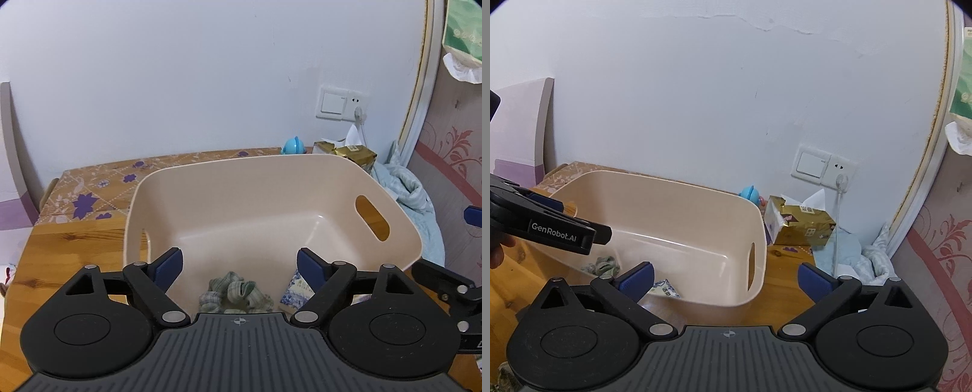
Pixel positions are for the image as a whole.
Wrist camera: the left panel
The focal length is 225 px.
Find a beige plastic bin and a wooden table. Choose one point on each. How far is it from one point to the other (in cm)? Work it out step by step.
Beige plastic bin: pixel (337, 169), depth ≈ 31.2 cm
Wooden table: pixel (66, 247), depth ≈ 28.6 cm
Difference in the image plane ≈ 45.4 cm
Depth difference = 31.2 - 28.6 = 2.6 cm
Total distance = √(difference in the image plane² + depth difference²) = √(45.4² + 2.6²) = 45.5 cm
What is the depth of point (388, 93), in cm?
52.2
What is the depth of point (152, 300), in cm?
6.8
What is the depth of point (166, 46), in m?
0.358
